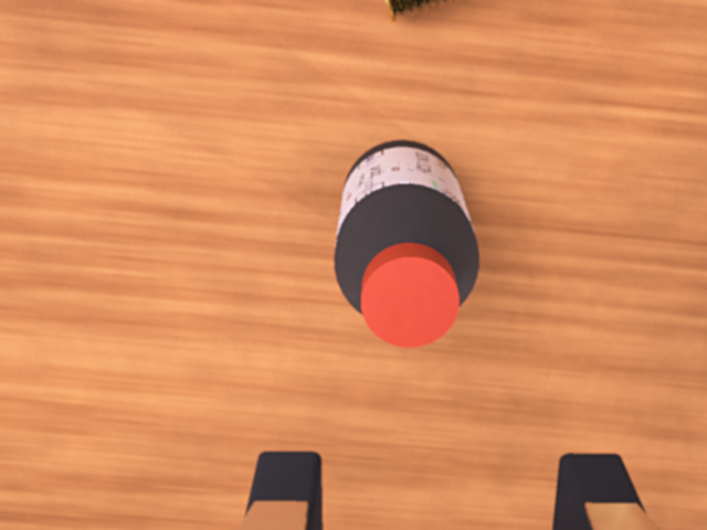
1. Where along the depth axis is the surface at <392, 290>, counting from the camera? I need it in millimeters.
~267 millimeters
2. Which of the surface at <635, 440> and the bottle seen at <404, 243> is the camera farther from?
The surface at <635, 440>
3. Measure how far the surface at <589, 51> and the surface at <635, 440> are from each other. I need it in millimeters.
~186 millimeters
4. depth from camera for the surface at <665, 87>
I need it in millimeters.
~359 millimeters
5. Work out how far the surface at <512, 21> is from the camera's viewpoint. I need it in millimeters.
~352 millimeters
6. The bottle seen at <404, 243> from the surface at <392, 290>, distance? I need it in millimeters.
~17 millimeters
7. The surface at <589, 51> vs the surface at <29, 430>, which is nearer the lens?
The surface at <589, 51>
